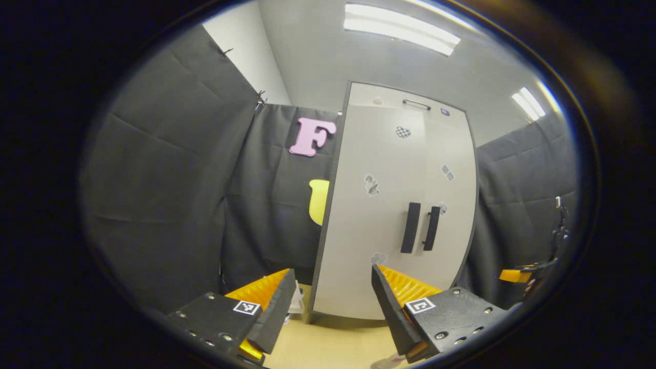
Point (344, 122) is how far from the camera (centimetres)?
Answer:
50.5 centimetres
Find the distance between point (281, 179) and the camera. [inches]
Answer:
39.4 inches
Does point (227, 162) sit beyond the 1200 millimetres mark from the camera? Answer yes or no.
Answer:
no
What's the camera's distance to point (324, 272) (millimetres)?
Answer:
442 millimetres
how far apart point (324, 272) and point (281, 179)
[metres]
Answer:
0.722 metres
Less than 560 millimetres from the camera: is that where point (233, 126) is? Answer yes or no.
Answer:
no
